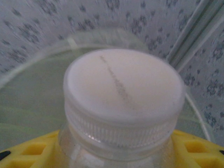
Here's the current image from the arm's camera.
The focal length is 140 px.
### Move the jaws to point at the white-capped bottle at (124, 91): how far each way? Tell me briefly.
Roughly 5 mm to the right and 40 mm up.

